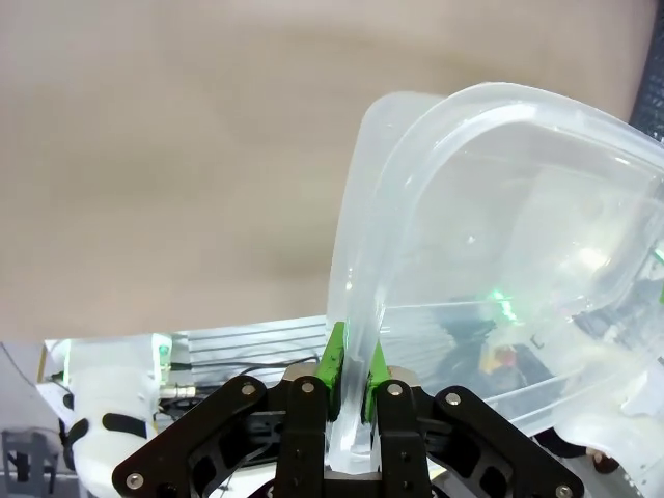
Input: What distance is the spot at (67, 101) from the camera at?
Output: 20.6 cm
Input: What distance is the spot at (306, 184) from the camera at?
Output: 32.1 cm
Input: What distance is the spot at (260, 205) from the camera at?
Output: 31.8 cm
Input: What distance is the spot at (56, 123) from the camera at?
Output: 21.1 cm
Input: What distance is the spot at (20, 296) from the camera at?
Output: 26.9 cm
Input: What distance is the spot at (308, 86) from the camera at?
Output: 27.1 cm
